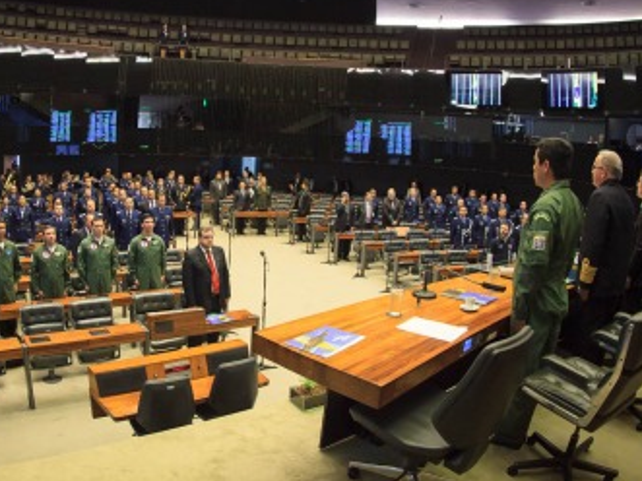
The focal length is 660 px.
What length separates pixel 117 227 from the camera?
48.1 ft

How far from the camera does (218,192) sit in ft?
64.5

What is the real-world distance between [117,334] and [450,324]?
439 centimetres

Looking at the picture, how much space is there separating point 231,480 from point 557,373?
185 centimetres

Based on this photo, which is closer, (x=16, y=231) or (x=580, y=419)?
(x=580, y=419)

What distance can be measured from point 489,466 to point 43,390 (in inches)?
213

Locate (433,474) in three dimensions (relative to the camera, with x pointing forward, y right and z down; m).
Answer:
(3.62, 0.57, 1.22)

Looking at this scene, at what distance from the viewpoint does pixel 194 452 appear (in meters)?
3.60

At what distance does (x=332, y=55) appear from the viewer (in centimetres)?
2324

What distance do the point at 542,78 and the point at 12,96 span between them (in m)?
15.7

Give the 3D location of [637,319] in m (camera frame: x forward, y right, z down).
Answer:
(3.20, 1.42, 0.35)

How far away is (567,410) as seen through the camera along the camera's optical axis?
11.3ft

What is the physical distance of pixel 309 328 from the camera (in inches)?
148

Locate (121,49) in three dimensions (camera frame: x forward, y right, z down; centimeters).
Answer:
(2146, -678, -648)

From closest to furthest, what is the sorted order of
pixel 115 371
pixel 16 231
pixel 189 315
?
pixel 115 371 → pixel 189 315 → pixel 16 231

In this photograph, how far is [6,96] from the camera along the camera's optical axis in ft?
62.7

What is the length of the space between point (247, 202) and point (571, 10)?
13.4m

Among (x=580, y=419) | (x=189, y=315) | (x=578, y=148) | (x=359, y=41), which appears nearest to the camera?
(x=580, y=419)

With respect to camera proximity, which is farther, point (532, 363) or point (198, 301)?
point (198, 301)

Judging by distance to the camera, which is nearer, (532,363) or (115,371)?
(532,363)

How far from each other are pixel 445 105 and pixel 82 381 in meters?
15.9

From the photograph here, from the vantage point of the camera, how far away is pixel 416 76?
21188 millimetres

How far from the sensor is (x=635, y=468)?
13.1 ft
